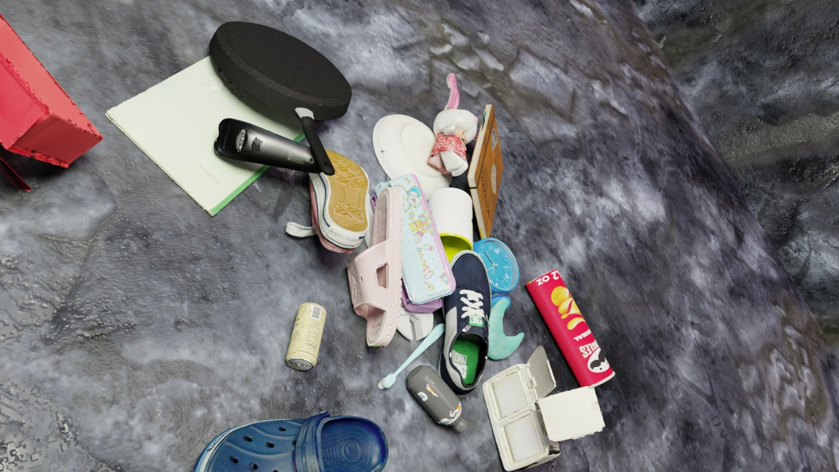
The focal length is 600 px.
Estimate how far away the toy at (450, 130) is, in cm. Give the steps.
Opposite edges: (454, 74), (429, 165)
Real size across the line of sight ~ 17.3 cm
Size in pixels = sqrt((454 - 429)**2 + (165 - 74)**2) = 94 px
Distance from the camera = focal length * real size / size in pixels = 600 * 17.3 / 94 = 110.4 cm
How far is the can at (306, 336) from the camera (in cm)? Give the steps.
Opposite edges: (314, 302), (298, 370)
Real size across the line of sight ~ 8.9 cm
Size in pixels = sqrt((314 - 298)**2 + (370 - 302)**2) = 70 px
Distance from the camera = focal length * real size / size in pixels = 600 * 8.9 / 70 = 76.3 cm
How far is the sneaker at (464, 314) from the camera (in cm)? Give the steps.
Opposite edges: (471, 250), (460, 396)
Real size across the line of sight ~ 22.5 cm
Size in pixels = sqrt((471 - 460)**2 + (396 - 250)**2) = 146 px
Distance from the camera = focal length * real size / size in pixels = 600 * 22.5 / 146 = 92.5 cm
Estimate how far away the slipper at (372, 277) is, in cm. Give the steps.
Opposite edges: (382, 190), (379, 347)
Real size across the line of sight ~ 22.3 cm
Size in pixels = sqrt((382 - 379)**2 + (347 - 190)**2) = 157 px
Distance from the camera = focal length * real size / size in pixels = 600 * 22.3 / 157 = 85.2 cm
